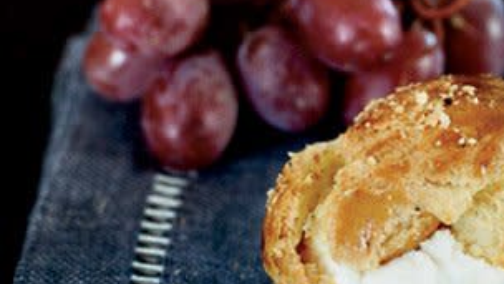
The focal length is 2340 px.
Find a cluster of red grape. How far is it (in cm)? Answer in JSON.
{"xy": [276, 7], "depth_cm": 49.0}
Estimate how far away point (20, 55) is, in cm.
53.2
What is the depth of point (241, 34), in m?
0.488
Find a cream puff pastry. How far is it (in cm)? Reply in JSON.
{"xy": [423, 223], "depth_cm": 42.0}
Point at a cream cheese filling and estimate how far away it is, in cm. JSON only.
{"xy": [436, 279], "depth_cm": 41.8}
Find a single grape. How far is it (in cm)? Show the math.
Position in the image: (189, 112)
Edges: (173, 168), (208, 52)
Span in the image = √((208 - 173)² + (168 - 52)²) = 121 px
Actual span ≈ 2.5 cm
Depth = focal length · actual span / span in the image = 2340 · 2.5 / 121 = 48.3 cm
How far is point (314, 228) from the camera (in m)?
0.427
